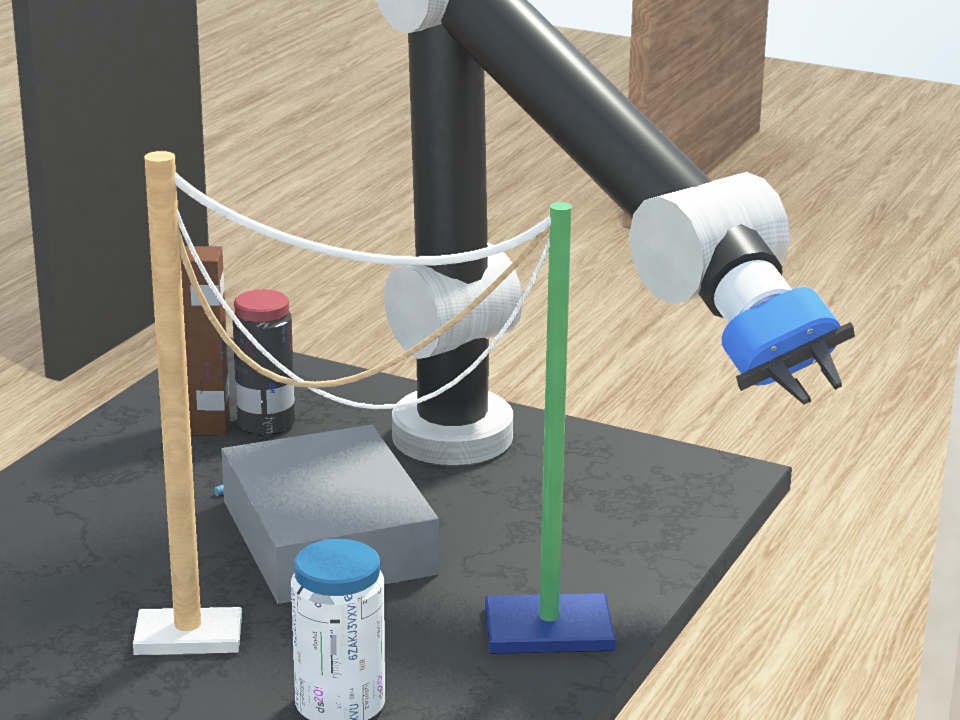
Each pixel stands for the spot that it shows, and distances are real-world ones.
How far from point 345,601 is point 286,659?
173mm

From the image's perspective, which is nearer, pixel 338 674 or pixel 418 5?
pixel 338 674

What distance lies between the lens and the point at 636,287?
4.782 m

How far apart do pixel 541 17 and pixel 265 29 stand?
493.2 cm

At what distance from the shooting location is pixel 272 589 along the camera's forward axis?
1.873 metres

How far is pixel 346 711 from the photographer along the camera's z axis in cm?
167.6

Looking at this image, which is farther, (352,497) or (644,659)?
(352,497)

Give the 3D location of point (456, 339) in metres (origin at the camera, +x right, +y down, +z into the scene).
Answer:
(-0.024, -0.021, 2.052)

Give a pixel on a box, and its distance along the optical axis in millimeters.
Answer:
[328, 503], 1907 millimeters

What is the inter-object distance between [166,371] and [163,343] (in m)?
0.025

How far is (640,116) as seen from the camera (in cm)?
185.0

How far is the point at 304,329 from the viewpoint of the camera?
4547 mm

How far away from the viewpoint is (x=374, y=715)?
1694 millimetres

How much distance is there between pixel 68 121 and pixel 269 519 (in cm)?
242.8

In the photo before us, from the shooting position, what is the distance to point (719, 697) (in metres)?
3.268

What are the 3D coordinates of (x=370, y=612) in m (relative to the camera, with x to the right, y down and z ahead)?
(-0.089, 0.204, 1.649)

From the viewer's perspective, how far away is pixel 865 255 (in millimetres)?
4977

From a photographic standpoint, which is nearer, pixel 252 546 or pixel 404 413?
pixel 252 546
